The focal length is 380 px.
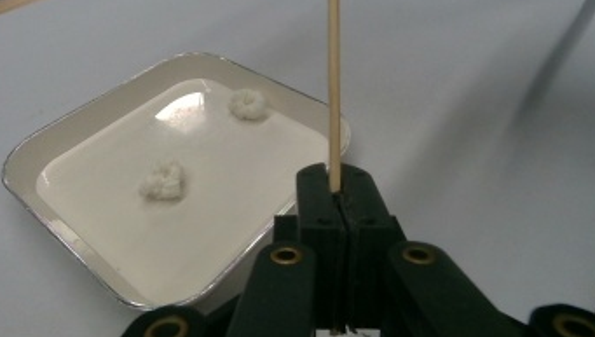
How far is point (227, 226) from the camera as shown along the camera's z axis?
0.631 ft

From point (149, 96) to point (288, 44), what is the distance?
0.121 metres

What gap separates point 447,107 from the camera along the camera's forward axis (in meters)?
0.256

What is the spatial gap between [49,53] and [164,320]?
0.336 metres

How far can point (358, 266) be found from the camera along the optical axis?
0.078 meters

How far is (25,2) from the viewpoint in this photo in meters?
0.380

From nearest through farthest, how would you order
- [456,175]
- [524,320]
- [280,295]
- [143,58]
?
[280,295]
[524,320]
[456,175]
[143,58]

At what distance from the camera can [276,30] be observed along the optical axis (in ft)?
1.083

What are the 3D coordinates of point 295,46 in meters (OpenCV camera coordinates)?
(-0.002, -0.100, 0.312)

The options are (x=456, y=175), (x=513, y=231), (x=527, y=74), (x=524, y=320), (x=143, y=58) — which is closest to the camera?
(x=524, y=320)

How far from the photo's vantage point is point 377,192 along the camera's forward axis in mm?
93

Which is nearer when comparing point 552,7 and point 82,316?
point 82,316

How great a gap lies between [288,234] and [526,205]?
0.550 ft

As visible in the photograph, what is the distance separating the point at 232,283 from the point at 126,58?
0.730ft

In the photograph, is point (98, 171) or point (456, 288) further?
point (98, 171)

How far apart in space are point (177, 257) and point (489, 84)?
0.239 meters

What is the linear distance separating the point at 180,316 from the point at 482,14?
37.5cm

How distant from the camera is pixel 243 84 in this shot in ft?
0.856

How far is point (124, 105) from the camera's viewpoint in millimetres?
249

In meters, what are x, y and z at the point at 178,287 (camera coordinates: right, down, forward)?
(-0.054, 0.054, 0.170)

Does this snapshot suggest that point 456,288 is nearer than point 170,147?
Yes

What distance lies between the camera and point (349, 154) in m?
0.229

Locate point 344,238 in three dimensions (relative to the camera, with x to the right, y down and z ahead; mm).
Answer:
(10, 15, 80)
